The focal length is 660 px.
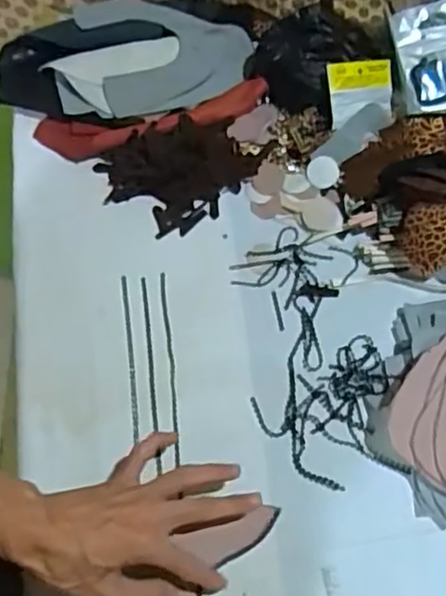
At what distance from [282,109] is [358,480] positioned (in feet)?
1.381

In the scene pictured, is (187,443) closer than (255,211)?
Yes

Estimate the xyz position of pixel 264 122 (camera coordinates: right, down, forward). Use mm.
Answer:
(48, -200, 742)

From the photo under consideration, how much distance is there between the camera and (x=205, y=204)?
0.725m

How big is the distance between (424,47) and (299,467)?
50.1 centimetres

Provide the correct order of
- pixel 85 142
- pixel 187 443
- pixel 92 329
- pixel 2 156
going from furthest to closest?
1. pixel 2 156
2. pixel 85 142
3. pixel 92 329
4. pixel 187 443

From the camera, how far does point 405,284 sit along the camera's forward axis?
68.6cm

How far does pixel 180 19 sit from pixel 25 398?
0.489 meters

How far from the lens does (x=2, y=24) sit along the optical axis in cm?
88.3

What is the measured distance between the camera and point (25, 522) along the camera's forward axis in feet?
1.589

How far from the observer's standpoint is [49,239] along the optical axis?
738mm

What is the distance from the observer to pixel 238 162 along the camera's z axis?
734mm

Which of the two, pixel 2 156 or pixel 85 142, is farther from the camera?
pixel 2 156

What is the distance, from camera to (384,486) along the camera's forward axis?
1.981 feet

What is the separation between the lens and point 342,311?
676 mm

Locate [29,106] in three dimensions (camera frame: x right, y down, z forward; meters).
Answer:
(-0.222, -0.221, 0.778)

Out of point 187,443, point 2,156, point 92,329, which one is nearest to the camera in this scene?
point 187,443

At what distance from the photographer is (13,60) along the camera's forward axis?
777 mm

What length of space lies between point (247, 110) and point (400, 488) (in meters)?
0.443

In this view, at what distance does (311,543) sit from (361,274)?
27.1 centimetres

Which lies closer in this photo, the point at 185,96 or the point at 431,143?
the point at 431,143

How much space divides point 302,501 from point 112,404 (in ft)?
0.655

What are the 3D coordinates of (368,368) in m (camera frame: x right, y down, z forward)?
(0.145, 0.070, 0.648)
